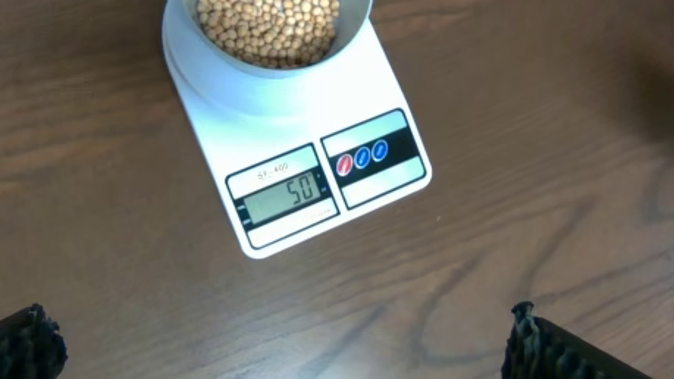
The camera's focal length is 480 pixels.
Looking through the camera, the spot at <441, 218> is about 15.0 inches away.
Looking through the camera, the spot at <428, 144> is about 15.2 inches away.
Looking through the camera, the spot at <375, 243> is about 14.4 inches away.
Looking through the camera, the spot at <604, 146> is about 16.8 inches away.
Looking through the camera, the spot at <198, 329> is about 12.8 inches away.
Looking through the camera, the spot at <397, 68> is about 15.2 inches away.
